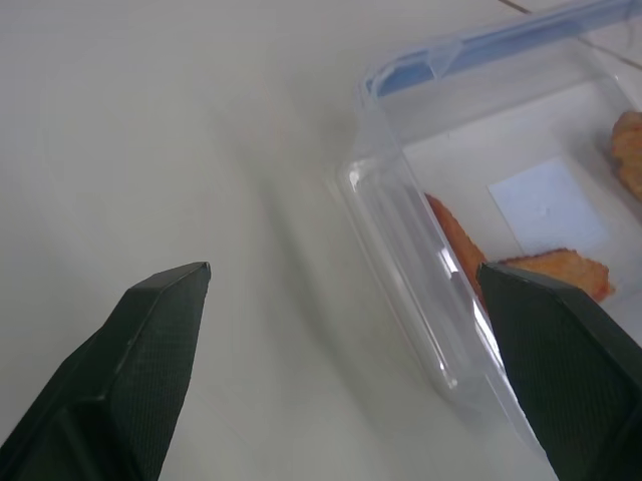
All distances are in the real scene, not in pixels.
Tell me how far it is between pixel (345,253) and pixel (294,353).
4.8 cm

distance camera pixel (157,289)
7.3 cm

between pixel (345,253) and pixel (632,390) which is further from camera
pixel (345,253)

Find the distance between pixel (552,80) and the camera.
21.0 cm

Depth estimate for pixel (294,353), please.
15.8 cm

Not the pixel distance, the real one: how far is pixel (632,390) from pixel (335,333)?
11.6 cm

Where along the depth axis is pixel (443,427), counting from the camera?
15.6 cm

